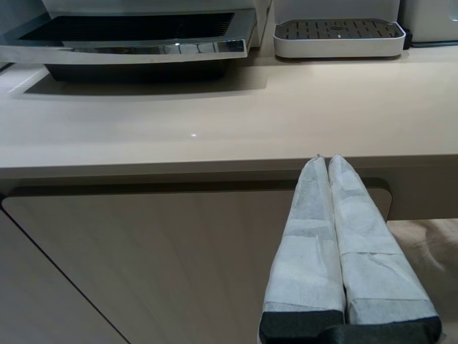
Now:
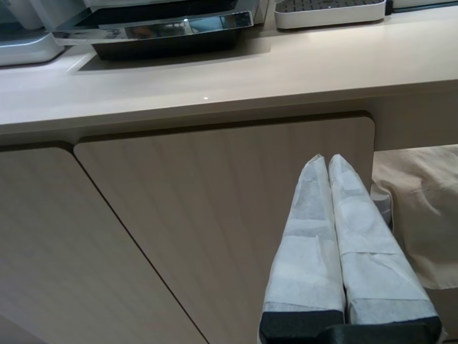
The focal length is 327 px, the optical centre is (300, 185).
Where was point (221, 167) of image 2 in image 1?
[197, 232]
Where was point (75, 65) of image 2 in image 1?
[21, 85]
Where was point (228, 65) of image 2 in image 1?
[213, 103]
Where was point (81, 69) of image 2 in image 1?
[28, 91]
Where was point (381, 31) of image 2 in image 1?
[397, 70]
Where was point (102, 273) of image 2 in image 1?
[48, 328]
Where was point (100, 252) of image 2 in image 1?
[44, 309]
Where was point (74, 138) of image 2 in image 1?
[4, 188]
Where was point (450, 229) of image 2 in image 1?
[453, 286]
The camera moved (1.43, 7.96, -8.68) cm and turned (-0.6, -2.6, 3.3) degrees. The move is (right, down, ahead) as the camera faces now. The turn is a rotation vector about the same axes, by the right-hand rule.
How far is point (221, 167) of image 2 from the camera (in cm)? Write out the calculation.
In image 1: (197, 232)
Lens distortion: small
Without the rotation = (197, 232) rotated by (0.6, 2.6, -3.3) degrees = (216, 233)
Parallax in y = 233 - 167 = 66 px
Pixels from centre = 233 - 185 = 48 px
Depth = (focal length * move down - pixels from centre * move ahead) / parallax = (327 * 7.96 - 48 * (-8.68)) / 66 = (2602.92 - (-416.64)) / 66 = 3019.56 / 66 = 45.8 cm
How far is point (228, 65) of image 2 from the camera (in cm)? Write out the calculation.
In image 1: (213, 103)
Lens distortion: small
Without the rotation = (213, 103) rotated by (0.6, 2.6, -3.3) degrees = (224, 105)
Parallax in y = 105 - 65 = 40 px
Pixels from centre = 105 - 185 = -80 px
Depth = (focal length * move down - pixels from centre * move ahead) / parallax = (327 * 7.96 - (-80) * (-8.68)) / 40 = (2602.92 - 694.4) / 40 = 1908.52 / 40 = 47.7 cm
